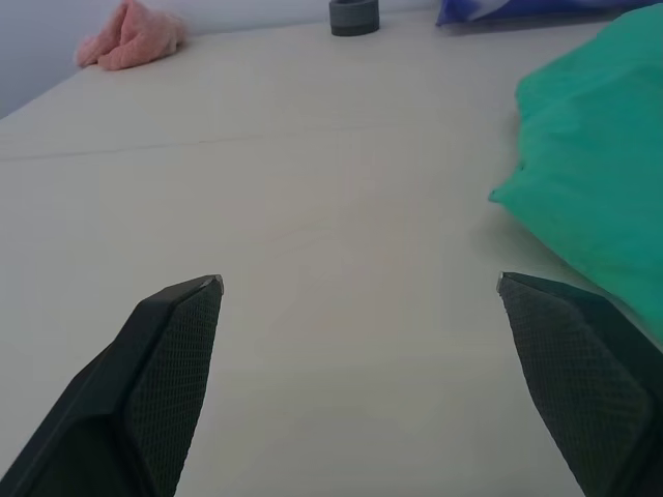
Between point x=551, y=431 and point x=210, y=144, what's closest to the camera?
point x=551, y=431

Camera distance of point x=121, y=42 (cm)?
50.2

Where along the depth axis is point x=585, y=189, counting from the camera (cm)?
16.4

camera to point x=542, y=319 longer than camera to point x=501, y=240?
No.

